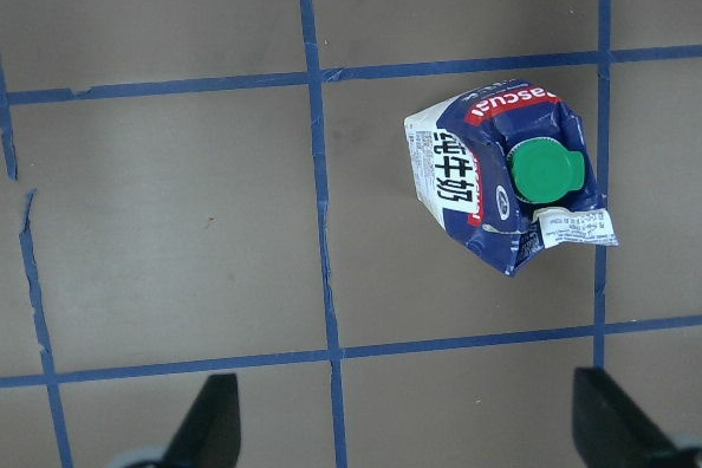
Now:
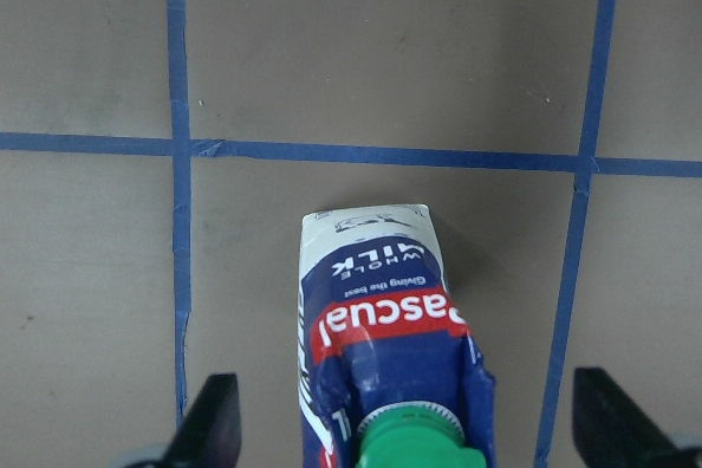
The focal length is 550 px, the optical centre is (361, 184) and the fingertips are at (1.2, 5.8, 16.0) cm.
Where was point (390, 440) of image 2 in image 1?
[528, 151]
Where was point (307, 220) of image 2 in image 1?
[408, 119]
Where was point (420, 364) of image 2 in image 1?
[536, 118]
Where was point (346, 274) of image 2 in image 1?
[475, 96]
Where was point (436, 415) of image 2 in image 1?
[551, 140]
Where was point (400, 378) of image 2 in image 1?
[526, 126]
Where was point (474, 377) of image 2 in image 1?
[568, 120]
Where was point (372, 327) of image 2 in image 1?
[505, 105]
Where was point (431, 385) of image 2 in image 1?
[545, 127]
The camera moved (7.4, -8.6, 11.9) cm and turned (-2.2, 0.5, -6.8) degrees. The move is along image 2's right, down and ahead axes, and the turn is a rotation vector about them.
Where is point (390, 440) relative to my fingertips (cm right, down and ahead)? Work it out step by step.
Match in image 1: (528, 151)
Lens distortion: small
With the camera's turn undone = (528, 151) rotated by (2.2, -0.5, 6.8) degrees = (527, 150)
Parallax in y = 150 - 440 = -290 px
Pixels from centre = 150 - 184 = -34 px
Depth = (focal length * move down - pixels from centre * move ahead) / parallax = (550 * (-8.6) - (-34) * 11.9) / (-290) = (-4730 - (-404.6)) / (-290) = -4325.4 / (-290) = 14.9 cm
Right of the camera = (x - centre x) * depth / focal length = (390 - 361) * 14.9 / 550 = 0.8 cm
Down from the camera = (y - centre y) * depth / focal length = (440 - 184) * 14.9 / 550 = 6.9 cm
From the fingertips = (right, down, depth) - fingertips = (0.8, 6.9, 14.9) - (1.2, 5.8, 16.0) = (-0.4, 1.1, -1.1) cm
Would the fingertips close on that exact spot? maybe
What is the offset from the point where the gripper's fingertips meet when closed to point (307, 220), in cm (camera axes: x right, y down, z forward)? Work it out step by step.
Match in image 1: (408, 119)
Lens distortion: small
With the camera's turn undone = (408, 119) rotated by (2.2, -0.5, 6.8) degrees = (412, 103)
Parallax in y = 103 - 220 = -117 px
Pixels from centre = 103 - 184 = -81 px
Depth = (focal length * move down - pixels from centre * move ahead) / parallax = (550 * (-8.6) - (-81) * 11.9) / (-117) = (-4730 - (-963.9)) / (-117) = -3766.1 / (-117) = 32.2 cm
Right of the camera = (x - centre x) * depth / focal length = (307 - 361) * 32.2 / 550 = -3.2 cm
Down from the camera = (y - centre y) * depth / focal length = (220 - 184) * 32.2 / 550 = 2.1 cm
From the fingertips = (right, down, depth) - fingertips = (-3.2, 2.1, 32.2) - (1.2, 5.8, 16.0) = (-4.4, -3.7, 16.2) cm
Would the fingertips close on that exact spot? no
